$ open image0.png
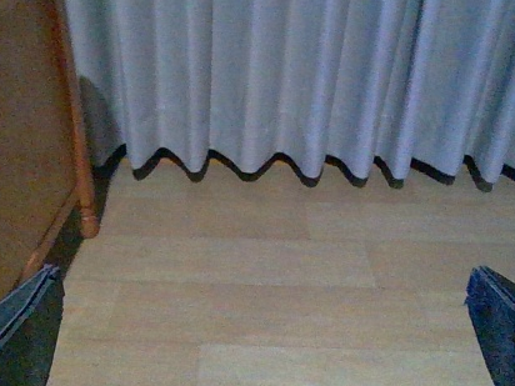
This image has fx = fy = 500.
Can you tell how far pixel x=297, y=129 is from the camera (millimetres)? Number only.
1091
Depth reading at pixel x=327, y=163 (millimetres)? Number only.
1251
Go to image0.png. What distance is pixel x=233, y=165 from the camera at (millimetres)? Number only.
1229
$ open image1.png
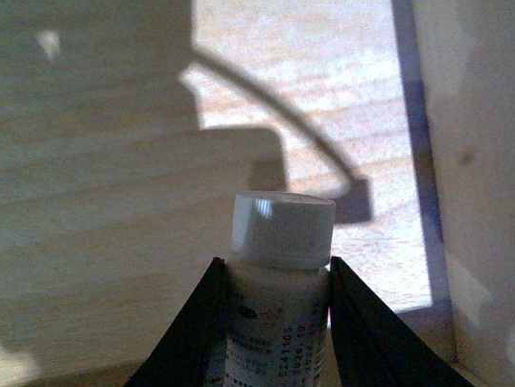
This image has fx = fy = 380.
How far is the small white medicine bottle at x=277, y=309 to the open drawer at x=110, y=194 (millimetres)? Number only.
87
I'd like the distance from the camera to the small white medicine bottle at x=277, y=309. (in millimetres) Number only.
88
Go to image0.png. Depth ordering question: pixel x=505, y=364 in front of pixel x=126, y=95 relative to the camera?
yes
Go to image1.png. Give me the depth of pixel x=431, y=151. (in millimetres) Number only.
158
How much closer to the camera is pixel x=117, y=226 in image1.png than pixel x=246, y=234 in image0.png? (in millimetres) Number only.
858
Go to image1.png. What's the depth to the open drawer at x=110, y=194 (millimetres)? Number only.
145
